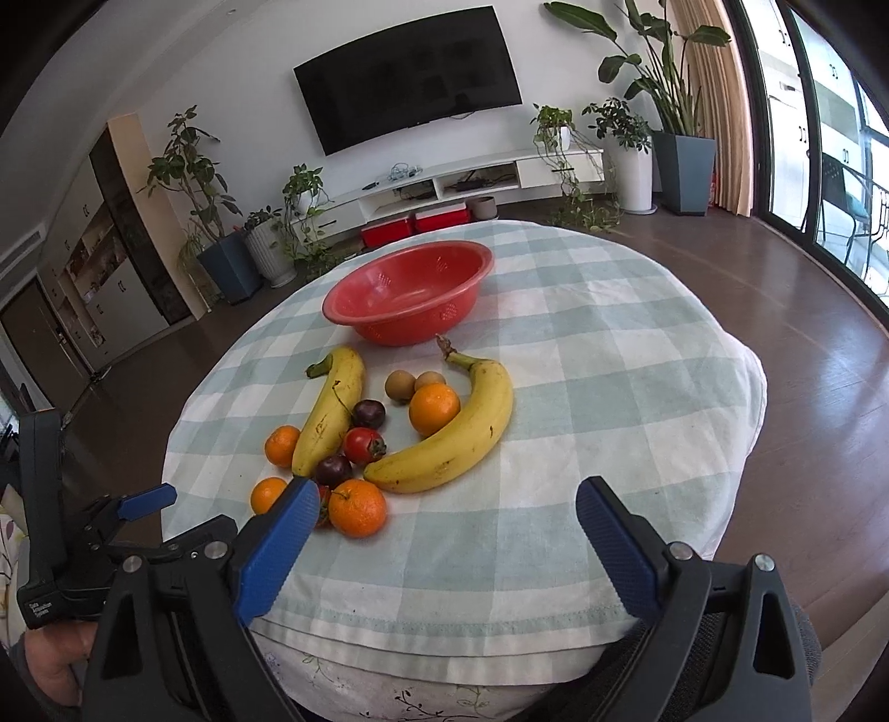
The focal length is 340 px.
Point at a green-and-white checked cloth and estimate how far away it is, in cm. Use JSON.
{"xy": [634, 389], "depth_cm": 23.7}
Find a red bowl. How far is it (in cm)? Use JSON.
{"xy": [411, 294], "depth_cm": 43.2}
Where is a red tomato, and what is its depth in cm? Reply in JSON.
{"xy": [362, 445], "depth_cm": 23.7}
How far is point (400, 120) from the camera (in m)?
1.695
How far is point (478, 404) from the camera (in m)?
0.233
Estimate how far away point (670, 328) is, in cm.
27.1
